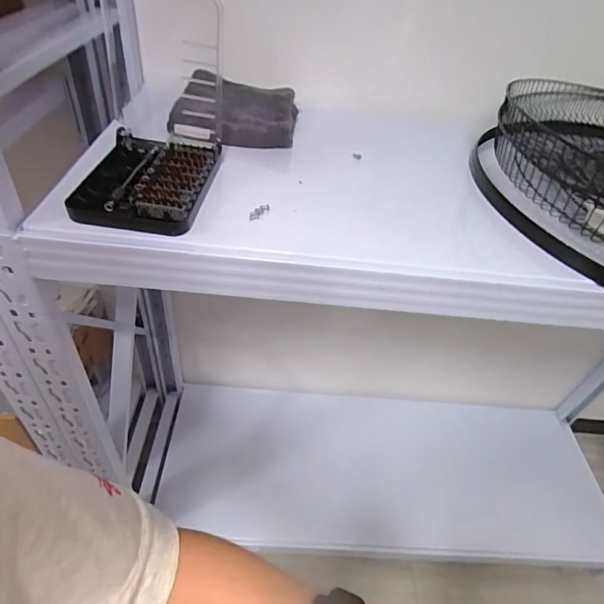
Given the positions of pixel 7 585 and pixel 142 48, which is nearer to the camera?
pixel 7 585

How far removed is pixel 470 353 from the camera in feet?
3.837

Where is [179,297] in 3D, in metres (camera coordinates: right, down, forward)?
(-0.294, -0.010, 1.023)

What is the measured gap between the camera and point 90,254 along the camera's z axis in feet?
1.250

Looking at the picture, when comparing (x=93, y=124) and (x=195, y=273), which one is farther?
(x=93, y=124)

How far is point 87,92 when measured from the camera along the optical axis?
2.071 feet

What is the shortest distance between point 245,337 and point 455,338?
21.82 inches

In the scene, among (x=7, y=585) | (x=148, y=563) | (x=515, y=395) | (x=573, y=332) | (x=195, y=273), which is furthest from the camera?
(x=515, y=395)

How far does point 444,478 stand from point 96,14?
4.001 feet

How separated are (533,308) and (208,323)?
0.802 meters

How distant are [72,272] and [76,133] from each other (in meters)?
0.376

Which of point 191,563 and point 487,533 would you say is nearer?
point 191,563

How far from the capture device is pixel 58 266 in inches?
15.40

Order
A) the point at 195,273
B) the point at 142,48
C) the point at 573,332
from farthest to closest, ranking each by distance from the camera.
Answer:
the point at 573,332
the point at 142,48
the point at 195,273

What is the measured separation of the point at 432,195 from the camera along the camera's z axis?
62.4 cm

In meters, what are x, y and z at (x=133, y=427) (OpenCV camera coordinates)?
(-0.471, 0.349, 1.185)

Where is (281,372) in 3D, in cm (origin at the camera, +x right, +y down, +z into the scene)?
(-5.6, 19.1, 115.6)

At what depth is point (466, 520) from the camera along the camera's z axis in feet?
3.599

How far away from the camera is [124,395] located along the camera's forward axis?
2.504 feet

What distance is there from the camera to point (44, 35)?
500 millimetres

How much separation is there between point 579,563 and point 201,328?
3.444ft

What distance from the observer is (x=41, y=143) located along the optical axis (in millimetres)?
625

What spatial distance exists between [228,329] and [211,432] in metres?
0.276
